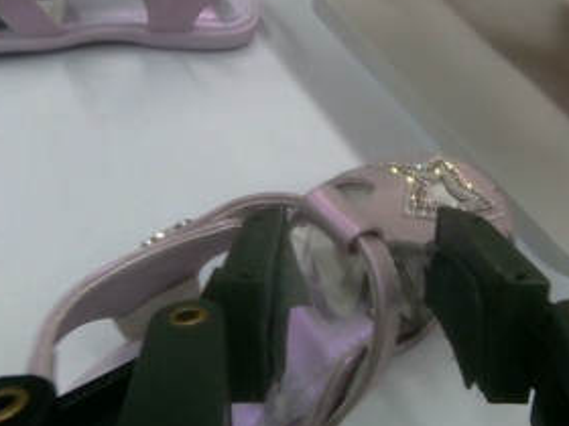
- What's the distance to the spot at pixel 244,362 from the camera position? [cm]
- Looking through the camera, the spot at pixel 244,362 is about 7.2 cm away.
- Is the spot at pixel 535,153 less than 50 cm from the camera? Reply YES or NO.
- YES.
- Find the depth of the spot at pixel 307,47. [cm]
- Seen from the camera, the spot at pixel 307,47 lies at a depth of 26.0 cm.
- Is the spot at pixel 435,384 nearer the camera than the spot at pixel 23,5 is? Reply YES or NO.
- YES.
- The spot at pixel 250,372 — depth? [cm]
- The spot at pixel 250,372 sits 7.2 cm from the camera.
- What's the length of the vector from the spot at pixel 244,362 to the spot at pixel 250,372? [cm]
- From the spot at pixel 244,362 to the spot at pixel 250,372 it is 0.2 cm.
